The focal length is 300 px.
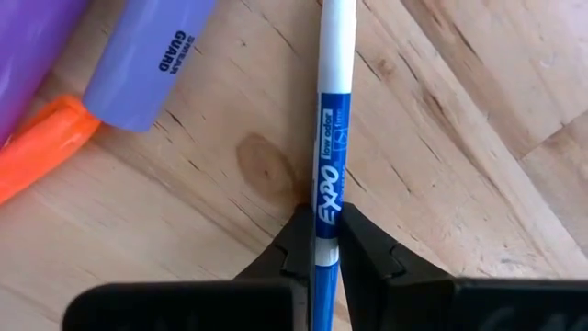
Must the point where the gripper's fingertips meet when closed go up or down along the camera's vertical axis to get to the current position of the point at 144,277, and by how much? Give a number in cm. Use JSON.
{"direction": "down", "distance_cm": 2.4}

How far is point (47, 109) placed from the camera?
0.086m

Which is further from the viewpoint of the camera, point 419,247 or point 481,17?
point 419,247

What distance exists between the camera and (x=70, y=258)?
0.107 meters

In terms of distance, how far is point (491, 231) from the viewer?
0.114 m

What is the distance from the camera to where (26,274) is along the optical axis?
10.9 cm

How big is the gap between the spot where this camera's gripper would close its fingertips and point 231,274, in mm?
44

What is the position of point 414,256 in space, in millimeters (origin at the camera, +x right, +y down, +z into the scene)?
(27, 21, 68)

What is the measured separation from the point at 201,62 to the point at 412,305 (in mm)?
78

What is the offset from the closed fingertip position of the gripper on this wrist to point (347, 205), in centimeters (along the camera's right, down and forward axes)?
(0.6, -0.5, -0.7)

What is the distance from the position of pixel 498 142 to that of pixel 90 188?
136mm

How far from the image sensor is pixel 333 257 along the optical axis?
0.098 m

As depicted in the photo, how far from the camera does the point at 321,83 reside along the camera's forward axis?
0.276ft

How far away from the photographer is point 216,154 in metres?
0.095

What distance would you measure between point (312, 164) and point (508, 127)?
0.065 meters

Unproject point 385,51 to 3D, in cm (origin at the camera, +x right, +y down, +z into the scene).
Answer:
(2.5, -3.3, 8.6)

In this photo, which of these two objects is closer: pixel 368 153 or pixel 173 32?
pixel 173 32

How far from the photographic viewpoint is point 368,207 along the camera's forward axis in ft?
0.349

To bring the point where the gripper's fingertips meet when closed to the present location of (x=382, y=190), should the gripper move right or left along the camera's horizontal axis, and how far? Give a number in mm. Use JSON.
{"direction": "right", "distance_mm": 19}

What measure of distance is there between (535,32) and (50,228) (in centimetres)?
16.7

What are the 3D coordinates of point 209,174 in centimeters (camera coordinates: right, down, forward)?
(-2.9, 0.3, 9.8)

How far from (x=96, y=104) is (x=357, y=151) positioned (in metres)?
0.076

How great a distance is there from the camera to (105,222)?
10.2 cm

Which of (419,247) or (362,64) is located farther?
(419,247)

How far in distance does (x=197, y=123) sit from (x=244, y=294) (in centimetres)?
6.7
